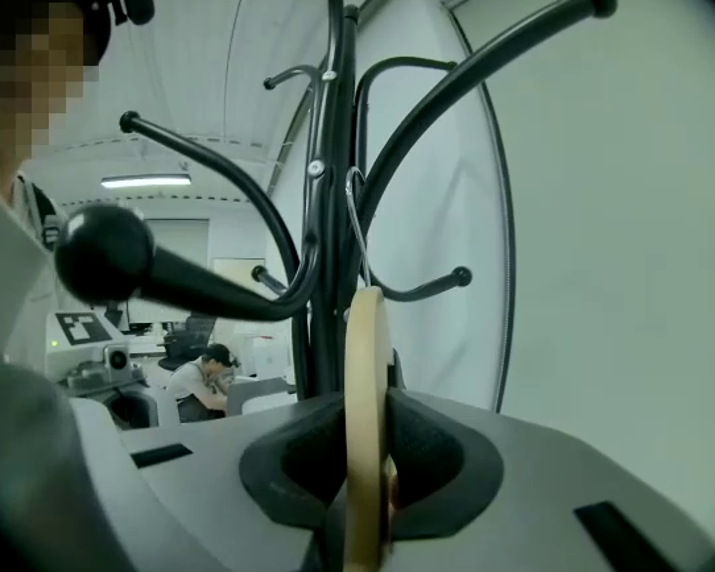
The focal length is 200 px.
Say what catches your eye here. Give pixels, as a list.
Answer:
- person [206, 377]
- wooden hanger [364, 390]

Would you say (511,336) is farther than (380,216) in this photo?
No

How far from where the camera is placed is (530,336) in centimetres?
25.8

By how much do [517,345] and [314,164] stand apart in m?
0.389

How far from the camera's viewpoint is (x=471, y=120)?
0.286m

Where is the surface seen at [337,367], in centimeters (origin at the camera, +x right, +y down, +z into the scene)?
(-1.6, 6.0, 14.1)

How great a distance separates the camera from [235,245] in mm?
3354

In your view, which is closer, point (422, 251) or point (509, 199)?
point (509, 199)

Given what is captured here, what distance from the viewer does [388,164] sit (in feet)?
0.367

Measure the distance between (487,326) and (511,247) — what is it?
144 mm

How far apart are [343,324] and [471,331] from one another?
0.290 meters

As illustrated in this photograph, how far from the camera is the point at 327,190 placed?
12.6 cm

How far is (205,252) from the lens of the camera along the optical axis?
319.3 cm

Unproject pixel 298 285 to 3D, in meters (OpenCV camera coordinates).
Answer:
(-0.039, -0.001, 0.129)

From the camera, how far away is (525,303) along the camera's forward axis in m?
0.266

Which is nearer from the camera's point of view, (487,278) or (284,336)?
(487,278)

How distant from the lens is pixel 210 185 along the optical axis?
264.0 centimetres

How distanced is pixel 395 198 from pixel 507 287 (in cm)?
32.9
